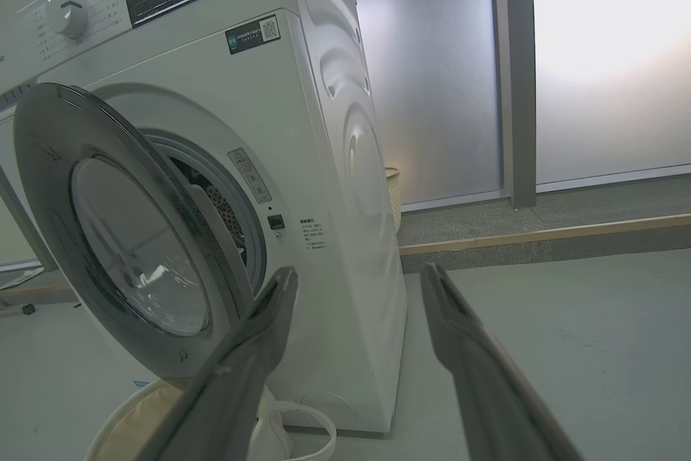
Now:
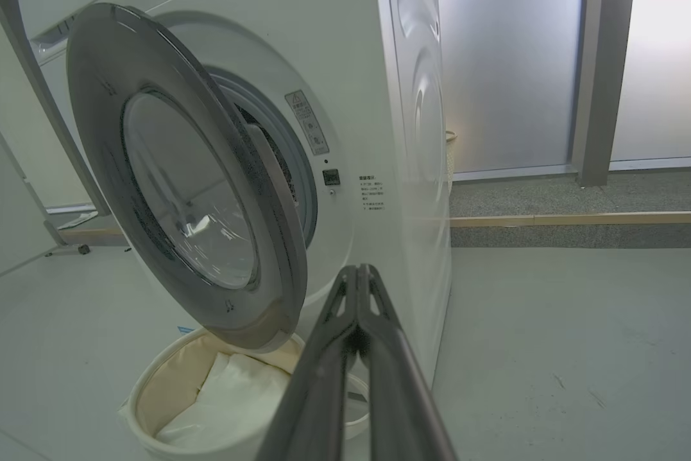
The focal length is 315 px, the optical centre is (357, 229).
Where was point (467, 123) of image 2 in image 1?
[410, 158]
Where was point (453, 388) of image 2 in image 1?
[413, 410]
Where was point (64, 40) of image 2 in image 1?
[10, 108]
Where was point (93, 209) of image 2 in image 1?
[39, 265]
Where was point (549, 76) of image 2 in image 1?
[476, 114]
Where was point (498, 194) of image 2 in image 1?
[444, 220]
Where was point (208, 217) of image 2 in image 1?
[162, 267]
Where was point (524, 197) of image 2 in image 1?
[467, 221]
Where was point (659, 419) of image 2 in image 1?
[596, 413]
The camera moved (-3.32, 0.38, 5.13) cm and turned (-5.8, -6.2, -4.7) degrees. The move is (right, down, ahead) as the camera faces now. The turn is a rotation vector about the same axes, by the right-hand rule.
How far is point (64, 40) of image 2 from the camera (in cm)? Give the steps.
Match in image 1: (10, 108)
Lens distortion: too large to triangulate
Depth ≈ 45.8 cm
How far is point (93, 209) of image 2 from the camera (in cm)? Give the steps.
Match in image 1: (39, 265)
Lens distortion: too large to triangulate
Depth ≈ 196.9 cm
